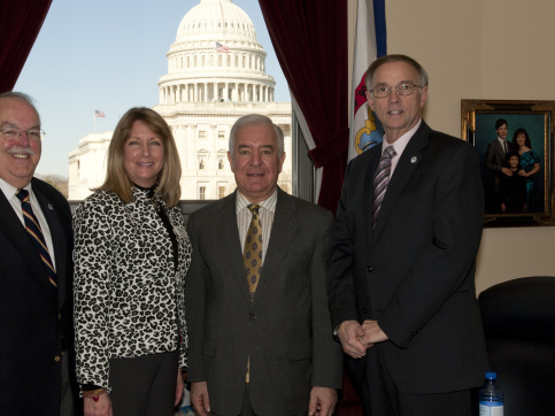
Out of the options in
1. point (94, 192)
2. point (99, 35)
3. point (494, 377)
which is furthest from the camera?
point (99, 35)

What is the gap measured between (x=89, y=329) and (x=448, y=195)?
1.27 m

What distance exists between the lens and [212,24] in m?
4.19

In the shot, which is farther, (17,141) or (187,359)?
(187,359)

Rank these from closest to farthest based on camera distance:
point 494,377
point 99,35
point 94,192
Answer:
point 494,377 < point 94,192 < point 99,35

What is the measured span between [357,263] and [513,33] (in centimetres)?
279

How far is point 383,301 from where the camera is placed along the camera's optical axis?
2.33 metres

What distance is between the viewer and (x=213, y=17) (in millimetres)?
4184

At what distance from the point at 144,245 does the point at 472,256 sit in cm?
111

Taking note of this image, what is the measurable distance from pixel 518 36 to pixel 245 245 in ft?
9.57

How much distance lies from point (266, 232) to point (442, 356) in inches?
30.4

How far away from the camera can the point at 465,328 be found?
228cm

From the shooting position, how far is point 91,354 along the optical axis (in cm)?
223

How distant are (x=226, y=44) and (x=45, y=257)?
245 cm

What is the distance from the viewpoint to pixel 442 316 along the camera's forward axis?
7.49ft

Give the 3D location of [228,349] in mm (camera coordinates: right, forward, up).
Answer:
(-181, 2468, -513)

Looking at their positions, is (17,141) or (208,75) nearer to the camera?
(17,141)

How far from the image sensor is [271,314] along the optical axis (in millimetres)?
2462

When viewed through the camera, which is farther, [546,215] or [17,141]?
[546,215]

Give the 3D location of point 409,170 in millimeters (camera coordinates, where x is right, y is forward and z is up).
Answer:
(449, 2339, 129)

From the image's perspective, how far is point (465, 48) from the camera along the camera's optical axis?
4426mm

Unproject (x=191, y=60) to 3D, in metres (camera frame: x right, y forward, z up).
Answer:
(-0.54, 4.22, 0.93)

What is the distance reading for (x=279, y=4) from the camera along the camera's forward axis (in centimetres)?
407
